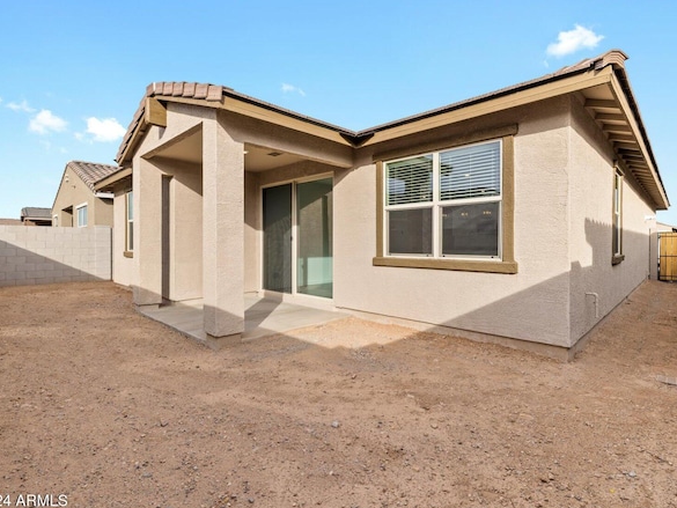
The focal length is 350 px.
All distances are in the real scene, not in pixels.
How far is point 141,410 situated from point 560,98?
5.54 m

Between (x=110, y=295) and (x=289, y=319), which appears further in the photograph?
(x=110, y=295)

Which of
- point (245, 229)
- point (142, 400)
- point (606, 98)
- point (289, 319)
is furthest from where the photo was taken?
point (245, 229)

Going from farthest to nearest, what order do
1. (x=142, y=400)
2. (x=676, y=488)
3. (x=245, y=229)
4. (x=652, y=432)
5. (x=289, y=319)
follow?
(x=245, y=229) > (x=289, y=319) > (x=142, y=400) > (x=652, y=432) > (x=676, y=488)

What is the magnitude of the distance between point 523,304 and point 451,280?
102 cm

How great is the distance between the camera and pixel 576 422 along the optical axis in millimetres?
2831

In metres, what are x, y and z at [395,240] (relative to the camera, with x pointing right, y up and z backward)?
(0.97, 0.24, -5.97)

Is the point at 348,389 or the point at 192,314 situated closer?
the point at 348,389

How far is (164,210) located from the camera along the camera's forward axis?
773cm

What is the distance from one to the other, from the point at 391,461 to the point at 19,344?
5.37 meters

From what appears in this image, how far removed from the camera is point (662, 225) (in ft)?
66.1

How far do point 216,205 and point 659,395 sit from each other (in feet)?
17.1

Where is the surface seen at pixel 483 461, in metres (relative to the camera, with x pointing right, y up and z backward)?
(0.95, -1.36, -2.32)

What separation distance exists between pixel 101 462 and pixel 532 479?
269 centimetres

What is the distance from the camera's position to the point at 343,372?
3992 mm

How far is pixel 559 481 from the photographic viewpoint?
82.6 inches

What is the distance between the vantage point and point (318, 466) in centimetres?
227

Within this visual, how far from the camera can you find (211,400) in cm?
326

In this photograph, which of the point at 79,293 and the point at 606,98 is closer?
the point at 606,98

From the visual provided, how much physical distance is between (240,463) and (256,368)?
183 centimetres

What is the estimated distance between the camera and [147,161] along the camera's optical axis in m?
7.10

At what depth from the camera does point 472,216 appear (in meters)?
5.02

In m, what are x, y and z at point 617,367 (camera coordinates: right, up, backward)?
(3.35, -1.36, -4.20)
